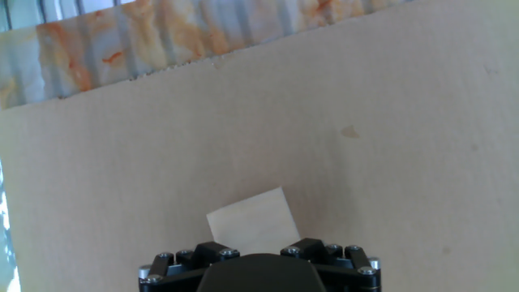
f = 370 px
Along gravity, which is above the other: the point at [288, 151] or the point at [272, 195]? point at [272, 195]
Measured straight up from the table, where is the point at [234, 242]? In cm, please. 5.9
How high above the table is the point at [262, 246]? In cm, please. 5.8
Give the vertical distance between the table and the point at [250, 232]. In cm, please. 5.9
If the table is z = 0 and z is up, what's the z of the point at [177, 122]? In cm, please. 0.0
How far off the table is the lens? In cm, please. 34.3
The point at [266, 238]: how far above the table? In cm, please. 5.8
